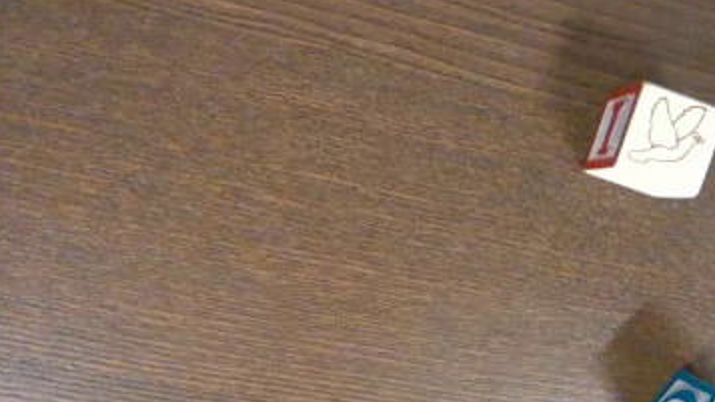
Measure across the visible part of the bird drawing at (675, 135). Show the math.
Physical span ≈ 1.7 cm
Opposite edges: (650, 129), (700, 141)
Span in the image = √((700 − 650)² + (141 − 129)²) = 51 px
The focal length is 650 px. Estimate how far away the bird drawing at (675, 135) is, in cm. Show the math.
Distance = focal length × physical span / span in the image = 650 × 1.7 / 51 = 21.7 cm
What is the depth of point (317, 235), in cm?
23.5
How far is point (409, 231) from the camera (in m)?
0.238
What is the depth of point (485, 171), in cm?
23.7
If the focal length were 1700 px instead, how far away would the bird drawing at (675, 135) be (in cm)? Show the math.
Distance = focal length × physical span / span in the image = 1700 × 1.7 / 51 = 56.7 cm
